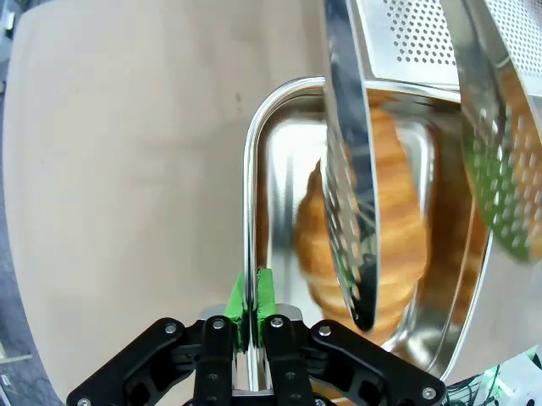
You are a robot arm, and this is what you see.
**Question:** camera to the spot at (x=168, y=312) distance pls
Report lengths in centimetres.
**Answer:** approx. 33.1 centimetres

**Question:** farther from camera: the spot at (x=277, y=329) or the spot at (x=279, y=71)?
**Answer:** the spot at (x=279, y=71)

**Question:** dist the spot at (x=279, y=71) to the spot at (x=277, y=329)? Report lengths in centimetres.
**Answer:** approx. 27.8 centimetres

